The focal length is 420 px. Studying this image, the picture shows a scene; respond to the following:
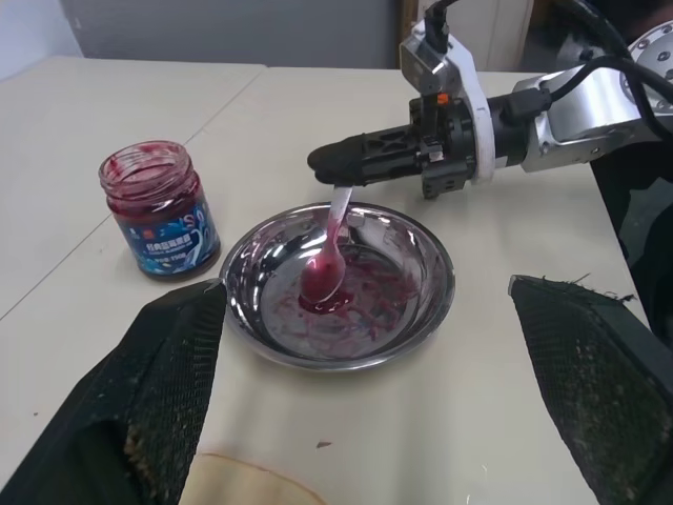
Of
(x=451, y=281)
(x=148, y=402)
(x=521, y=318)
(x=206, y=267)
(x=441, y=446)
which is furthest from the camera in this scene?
(x=206, y=267)

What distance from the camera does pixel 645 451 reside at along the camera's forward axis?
60mm

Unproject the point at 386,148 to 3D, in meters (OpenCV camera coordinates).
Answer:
(0.033, -0.069, 0.273)

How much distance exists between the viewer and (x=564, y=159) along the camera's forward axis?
0.27m

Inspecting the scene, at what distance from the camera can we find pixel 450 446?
0.651ft

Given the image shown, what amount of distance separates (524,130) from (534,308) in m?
0.20

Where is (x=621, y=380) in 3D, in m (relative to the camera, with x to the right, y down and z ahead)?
(0.044, 0.019, 0.064)

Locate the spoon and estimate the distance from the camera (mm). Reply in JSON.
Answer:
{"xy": [327, 254], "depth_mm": 286}

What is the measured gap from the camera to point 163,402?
0.215 ft

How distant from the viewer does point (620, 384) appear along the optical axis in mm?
64

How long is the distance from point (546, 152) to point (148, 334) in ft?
0.85

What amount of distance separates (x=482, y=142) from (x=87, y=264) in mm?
288

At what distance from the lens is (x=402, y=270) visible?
27.4 centimetres

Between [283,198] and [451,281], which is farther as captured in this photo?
[283,198]

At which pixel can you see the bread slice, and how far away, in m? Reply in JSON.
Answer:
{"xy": [247, 488], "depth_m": 0.182}

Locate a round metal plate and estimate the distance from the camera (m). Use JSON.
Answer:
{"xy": [436, 299], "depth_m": 0.240}

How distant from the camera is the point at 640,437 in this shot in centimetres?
6.1

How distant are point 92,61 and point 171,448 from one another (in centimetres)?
83.6

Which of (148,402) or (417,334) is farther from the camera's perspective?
(417,334)

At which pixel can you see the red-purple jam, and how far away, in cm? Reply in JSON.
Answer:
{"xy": [362, 295], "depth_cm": 26.4}

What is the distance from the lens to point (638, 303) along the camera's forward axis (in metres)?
0.26
